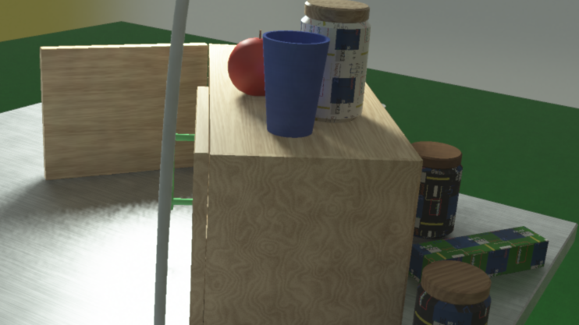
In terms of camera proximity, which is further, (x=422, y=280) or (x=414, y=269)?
(x=414, y=269)

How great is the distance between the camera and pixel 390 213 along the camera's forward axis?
0.771m

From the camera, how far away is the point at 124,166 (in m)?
1.198

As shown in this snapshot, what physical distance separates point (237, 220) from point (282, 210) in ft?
0.143

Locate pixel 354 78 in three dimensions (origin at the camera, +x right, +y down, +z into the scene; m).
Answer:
(0.069, -0.089, 0.840)

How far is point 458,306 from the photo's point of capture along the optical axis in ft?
2.367

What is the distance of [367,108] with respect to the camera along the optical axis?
3.008 feet

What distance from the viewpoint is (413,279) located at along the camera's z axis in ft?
3.112

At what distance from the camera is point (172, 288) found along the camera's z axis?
88.9cm

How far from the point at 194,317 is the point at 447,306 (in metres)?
0.249

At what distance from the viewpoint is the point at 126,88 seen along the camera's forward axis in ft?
3.801

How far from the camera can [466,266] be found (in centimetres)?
76.3

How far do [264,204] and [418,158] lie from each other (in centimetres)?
15.3

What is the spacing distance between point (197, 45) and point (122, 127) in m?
0.164

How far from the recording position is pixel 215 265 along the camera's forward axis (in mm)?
772

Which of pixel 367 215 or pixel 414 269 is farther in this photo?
pixel 414 269

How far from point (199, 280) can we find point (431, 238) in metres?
0.390

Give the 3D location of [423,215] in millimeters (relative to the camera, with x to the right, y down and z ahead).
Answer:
(175, 69, 1043)

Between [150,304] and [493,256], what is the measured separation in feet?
1.338

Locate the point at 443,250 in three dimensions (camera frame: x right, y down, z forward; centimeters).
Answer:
(18.2, 10.4, 94.2)
